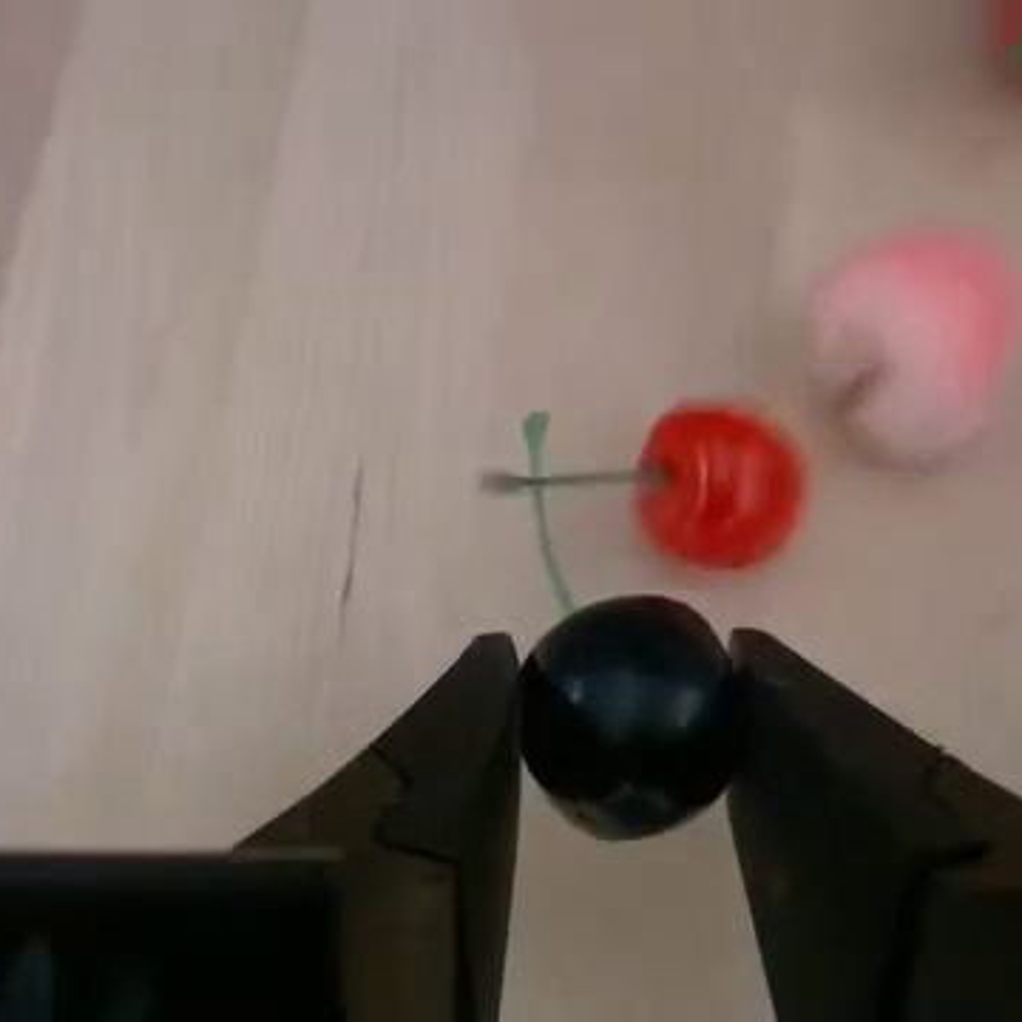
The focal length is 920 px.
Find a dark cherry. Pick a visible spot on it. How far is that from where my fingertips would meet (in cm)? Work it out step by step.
Where the fingertips would meet: pixel (599, 682), depth ≈ 11.0 cm
Dark cherry: pixel (631, 708), depth ≈ 9.1 cm
Ahead = object depth - fingertip depth = 9.1 - 11.0 = -1.9 cm
Right of the fingertips ≈ 0.2 cm
Down from the fingertips ≈ -0.1 cm
Distance = √(ahead² + right² + down²) = √((-1.9)² + 0.2² + (-0.1)²) = 1.9 cm
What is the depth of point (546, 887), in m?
0.138
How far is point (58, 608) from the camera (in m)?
0.154
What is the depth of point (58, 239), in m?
0.173
